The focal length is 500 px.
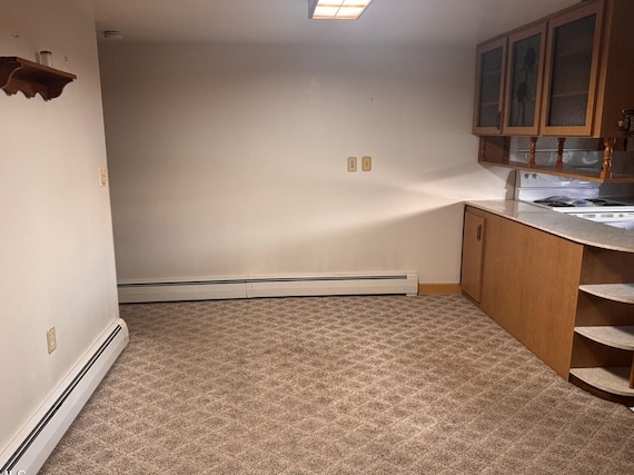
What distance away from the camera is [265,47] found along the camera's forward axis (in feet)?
13.7

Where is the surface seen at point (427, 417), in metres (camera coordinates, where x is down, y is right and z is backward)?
(0.94, 0.58, -2.63)

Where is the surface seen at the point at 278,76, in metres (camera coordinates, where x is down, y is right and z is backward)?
(-1.37, -0.33, -4.23)

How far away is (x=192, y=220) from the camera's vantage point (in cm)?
438

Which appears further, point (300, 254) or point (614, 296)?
point (300, 254)

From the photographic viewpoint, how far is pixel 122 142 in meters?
4.20

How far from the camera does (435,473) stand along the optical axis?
2.21m

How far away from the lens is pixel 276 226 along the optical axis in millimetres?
4472

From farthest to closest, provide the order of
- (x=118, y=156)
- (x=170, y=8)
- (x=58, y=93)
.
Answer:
(x=118, y=156) > (x=170, y=8) > (x=58, y=93)

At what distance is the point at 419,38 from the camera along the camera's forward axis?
3.95 meters

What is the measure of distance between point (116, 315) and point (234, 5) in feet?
7.25

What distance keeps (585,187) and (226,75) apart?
3306mm

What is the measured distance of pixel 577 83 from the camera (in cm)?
302

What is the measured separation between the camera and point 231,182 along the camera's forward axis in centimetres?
436

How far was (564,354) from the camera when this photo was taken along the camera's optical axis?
3.03 metres

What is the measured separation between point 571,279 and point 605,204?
62.8 inches

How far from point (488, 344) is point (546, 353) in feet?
1.34

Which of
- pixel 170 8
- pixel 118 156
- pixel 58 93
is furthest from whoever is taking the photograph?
pixel 118 156

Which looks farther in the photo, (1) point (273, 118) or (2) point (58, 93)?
(1) point (273, 118)

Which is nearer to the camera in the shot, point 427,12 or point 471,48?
point 427,12

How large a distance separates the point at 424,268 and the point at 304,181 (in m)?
1.38

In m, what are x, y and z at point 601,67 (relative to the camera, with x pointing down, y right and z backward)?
(-0.94, 1.57, -2.80)

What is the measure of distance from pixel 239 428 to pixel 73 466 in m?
0.76
